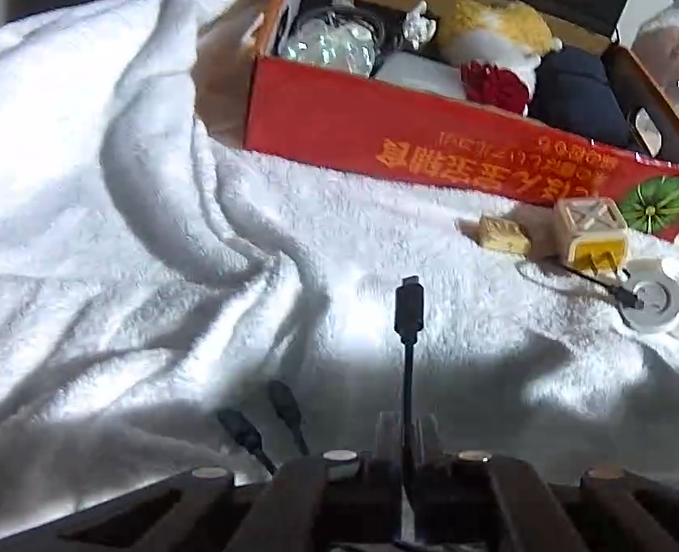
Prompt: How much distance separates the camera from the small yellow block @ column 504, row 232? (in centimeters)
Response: 35 cm

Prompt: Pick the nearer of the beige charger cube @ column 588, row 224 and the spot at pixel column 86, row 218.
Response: the spot at pixel column 86, row 218

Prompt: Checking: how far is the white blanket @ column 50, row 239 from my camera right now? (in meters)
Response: 0.27 m

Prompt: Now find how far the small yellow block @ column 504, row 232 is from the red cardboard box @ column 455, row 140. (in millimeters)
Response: 62 mm

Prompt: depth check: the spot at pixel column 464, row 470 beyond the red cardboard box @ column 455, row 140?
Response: no

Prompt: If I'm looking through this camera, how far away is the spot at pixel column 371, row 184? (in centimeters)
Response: 37 cm

